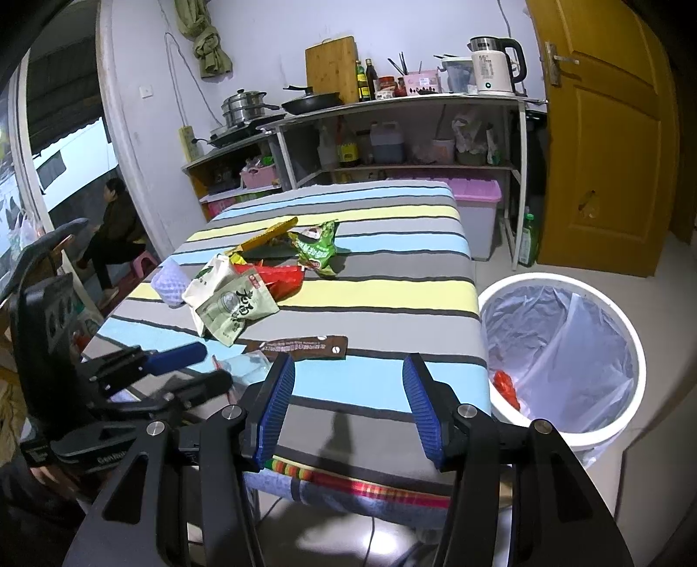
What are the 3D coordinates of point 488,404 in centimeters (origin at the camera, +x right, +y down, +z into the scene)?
(9.9, 7.9, 15.8)

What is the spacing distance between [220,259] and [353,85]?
4.185 feet

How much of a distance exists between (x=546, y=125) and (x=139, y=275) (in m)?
2.810

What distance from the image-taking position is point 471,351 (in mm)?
193

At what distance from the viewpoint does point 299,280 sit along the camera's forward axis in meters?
0.309

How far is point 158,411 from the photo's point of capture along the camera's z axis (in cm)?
11.4

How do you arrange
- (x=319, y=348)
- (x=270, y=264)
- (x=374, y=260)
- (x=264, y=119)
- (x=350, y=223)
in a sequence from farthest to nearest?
(x=264, y=119)
(x=350, y=223)
(x=270, y=264)
(x=374, y=260)
(x=319, y=348)

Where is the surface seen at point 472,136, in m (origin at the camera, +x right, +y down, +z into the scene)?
(0.563, -0.698, 0.950)

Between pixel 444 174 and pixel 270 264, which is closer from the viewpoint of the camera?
pixel 270 264

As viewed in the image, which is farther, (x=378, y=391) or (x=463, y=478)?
(x=378, y=391)

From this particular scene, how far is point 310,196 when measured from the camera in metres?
0.574

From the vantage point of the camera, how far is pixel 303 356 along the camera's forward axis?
0.717 feet

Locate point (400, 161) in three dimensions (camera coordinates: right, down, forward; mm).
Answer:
(264, -644, 1187)

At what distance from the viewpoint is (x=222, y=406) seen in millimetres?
191

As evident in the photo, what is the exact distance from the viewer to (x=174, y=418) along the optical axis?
0.119m

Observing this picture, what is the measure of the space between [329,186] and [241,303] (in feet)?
1.340

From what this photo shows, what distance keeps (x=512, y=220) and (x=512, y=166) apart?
1.002ft

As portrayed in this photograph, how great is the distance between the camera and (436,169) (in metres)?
1.150

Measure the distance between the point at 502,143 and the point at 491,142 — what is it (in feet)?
0.385

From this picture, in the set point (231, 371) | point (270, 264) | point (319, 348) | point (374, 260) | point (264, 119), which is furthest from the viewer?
point (264, 119)

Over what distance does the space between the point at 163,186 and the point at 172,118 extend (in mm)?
424

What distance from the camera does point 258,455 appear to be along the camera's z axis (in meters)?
0.063

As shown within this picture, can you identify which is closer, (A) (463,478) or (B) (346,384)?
(A) (463,478)
